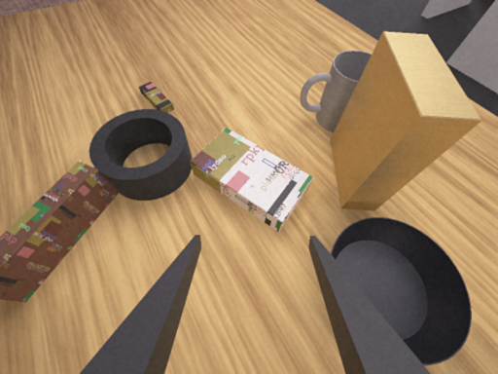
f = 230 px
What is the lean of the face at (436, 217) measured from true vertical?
90 degrees
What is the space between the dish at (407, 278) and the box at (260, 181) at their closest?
0.053 metres
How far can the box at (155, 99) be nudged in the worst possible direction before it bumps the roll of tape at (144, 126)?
0.040 metres
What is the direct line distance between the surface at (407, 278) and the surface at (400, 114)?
0.171 metres
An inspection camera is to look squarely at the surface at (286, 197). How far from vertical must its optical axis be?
0 degrees
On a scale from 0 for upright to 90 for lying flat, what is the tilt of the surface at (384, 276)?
90 degrees
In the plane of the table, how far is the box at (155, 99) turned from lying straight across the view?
49 degrees
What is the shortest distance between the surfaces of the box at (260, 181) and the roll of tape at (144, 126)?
0.005 metres
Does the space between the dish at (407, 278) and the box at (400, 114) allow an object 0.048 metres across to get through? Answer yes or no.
no
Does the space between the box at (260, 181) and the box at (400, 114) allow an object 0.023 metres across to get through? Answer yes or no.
yes
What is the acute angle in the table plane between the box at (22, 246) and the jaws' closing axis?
67 degrees
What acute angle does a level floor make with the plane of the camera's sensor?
31 degrees
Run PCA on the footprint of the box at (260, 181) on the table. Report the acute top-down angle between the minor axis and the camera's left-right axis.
57 degrees
